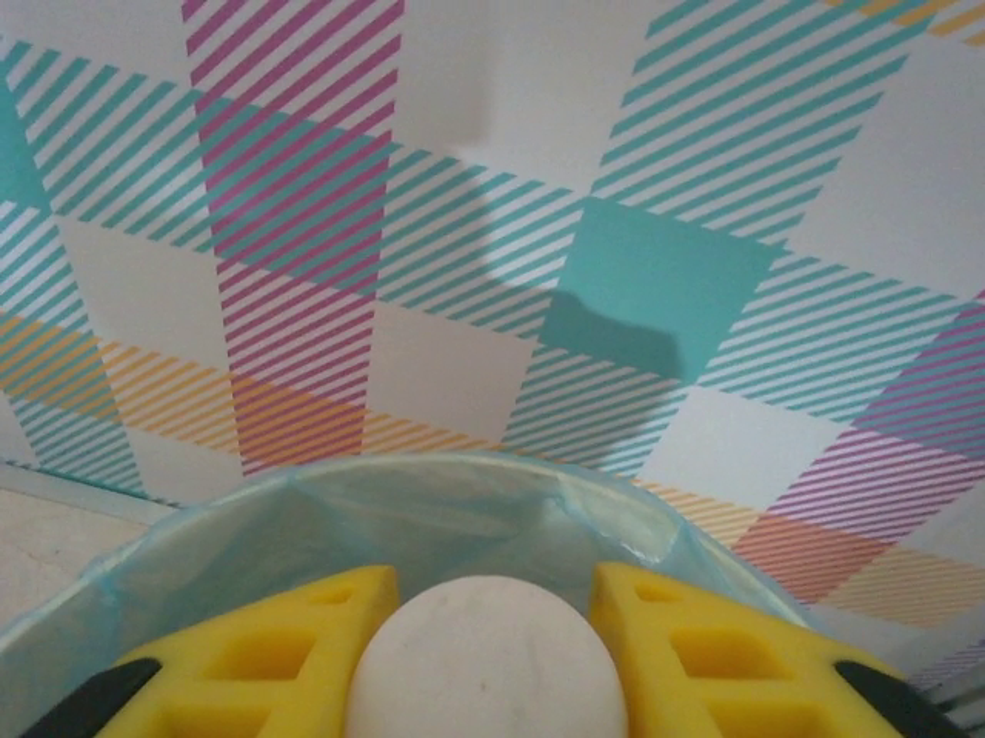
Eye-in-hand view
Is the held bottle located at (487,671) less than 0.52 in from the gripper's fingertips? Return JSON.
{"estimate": false}
